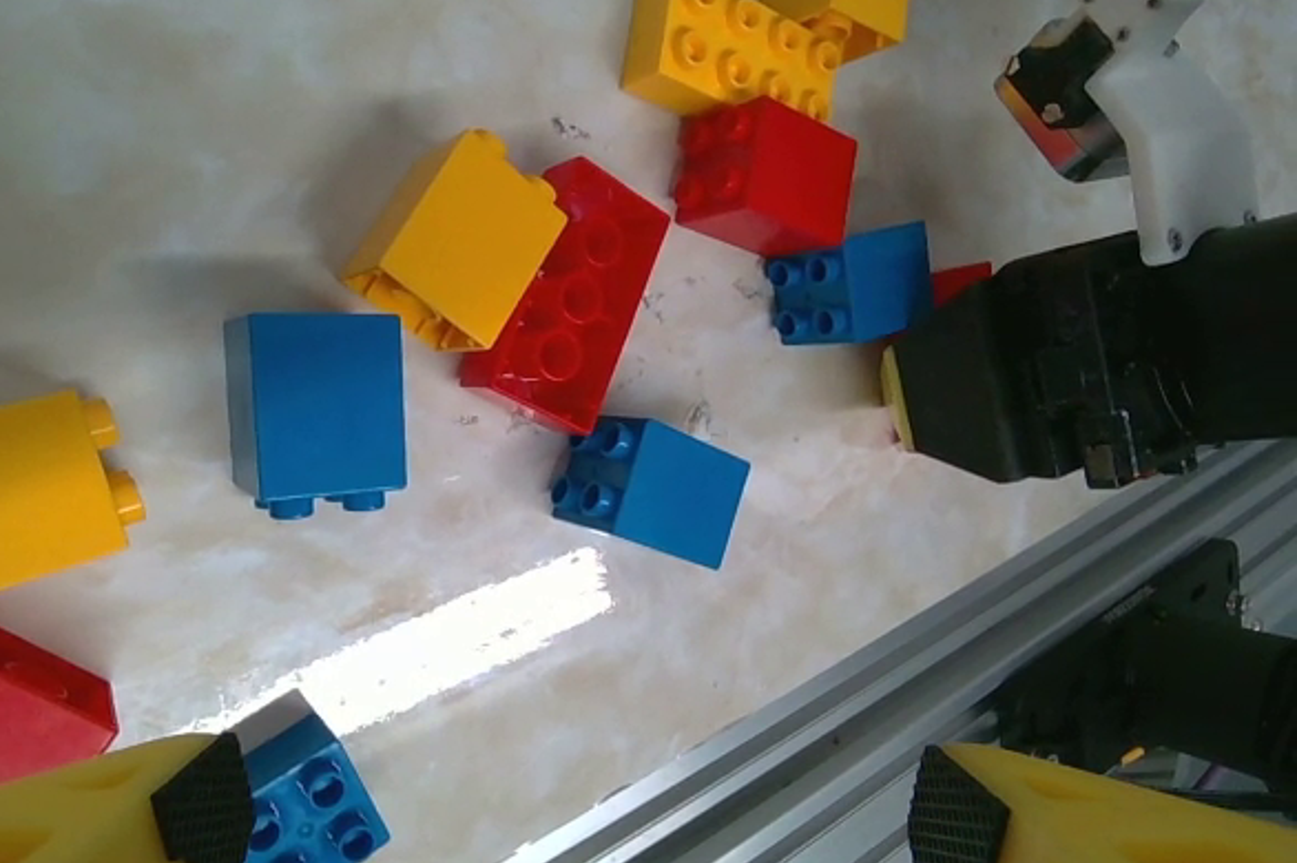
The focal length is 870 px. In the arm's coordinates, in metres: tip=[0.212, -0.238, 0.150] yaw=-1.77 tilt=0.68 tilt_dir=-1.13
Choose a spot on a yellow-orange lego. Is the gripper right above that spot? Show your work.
Yellow-orange lego: pixel (1, 496)
Spot straight below the gripper: (268, 572)
Offset right in the picture ≈ -0.053 m
Offset up in the picture ≈ 0.025 m
Picture right, in the arm's axes = (cos(yaw), sin(yaw)) = (cos(-1.77), sin(-1.77)) = (-0.198, -0.980)
Picture up, in the arm's axes = (-sin(yaw), cos(yaw)) = (0.980, -0.198)
Move = offset right × picture right + offset up × picture up = -0.053 × (-0.198, -0.980) + 0.025 × (0.980, -0.198) = (0.035, 0.047) m
Target = tip + move = (0.212, -0.238) + (0.035, 0.047) = (0.247, -0.191) m
Length of the move = √(0.035² + 0.047²) = 0.059 m
Lined up (within 0.02 m)? 0.059 ≥ 0.02, so no
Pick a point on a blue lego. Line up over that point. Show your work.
Blue lego: pixel (310, 379)
Spot straight below the gripper: (268, 572)
Offset right in the picture ≈ 0.002 m
Offset up in the picture ≈ 0.046 m
Picture right, in the arm's axes = (cos(yaw), sin(yaw)) = (cos(-1.77), sin(-1.77)) = (-0.198, -0.980)
Picture up, in the arm's axes = (-sin(yaw), cos(yaw)) = (0.980, -0.198)
Move = offset right × picture right + offset up × picture up = 0.002 × (-0.198, -0.980) + 0.046 × (0.980, -0.198) = (0.045, -0.011) m
Target = tip + move = (0.212, -0.238) + (0.045, -0.011) = (0.257, -0.249) m
Length of the move = √(0.045² + (-0.011)²) = 0.046 m
Lined up already (within 0.02 m)? 0.046 ≥ 0.02, so no
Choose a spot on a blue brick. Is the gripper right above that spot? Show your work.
Blue brick: pixel (862, 293)
Spot straight below the gripper: (268, 572)
Offset right in the picture ≈ 0.166 m
Offset up in the picture ≈ 0.074 m
Picture right, in the arm's axes = (cos(yaw), sin(yaw)) = (cos(-1.77), sin(-1.77)) = (-0.198, -0.980)
Picture up, in the arm's axes = (-sin(yaw), cos(yaw)) = (0.980, -0.198)
Move = offset right × picture right + offset up × picture up = 0.166 × (-0.198, -0.980) + 0.074 × (0.980, -0.198) = (0.040, -0.177) m
Target = tip + move = (0.212, -0.238) + (0.040, -0.177) = (0.252, -0.415) m
Length of the move = √(0.040² + (-0.177)²) = 0.181 m
Lined up (within 0.02 m)? 0.181 ≥ 0.02, so no
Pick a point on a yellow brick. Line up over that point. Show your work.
Yellow brick: pixel (709, 47)
Spot straight below the gripper: (268, 572)
Offset right in the picture ≈ 0.114 m
Offset up in the picture ≈ 0.139 m
Picture right, in the arm's axes = (cos(yaw), sin(yaw)) = (cos(-1.77), sin(-1.77)) = (-0.198, -0.980)
Picture up, in the arm's axes = (-sin(yaw), cos(yaw)) = (0.980, -0.198)
Move = offset right × picture right + offset up × picture up = 0.114 × (-0.198, -0.980) + 0.139 × (0.980, -0.198) = (0.114, -0.139) m
Target = tip + move = (0.212, -0.238) + (0.114, -0.139) = (0.326, -0.377) m
Length of the move = √(0.114² + (-0.139)²) = 0.180 m
Lined up already (within 0.02 m)? 0.180 ≥ 0.02, so no
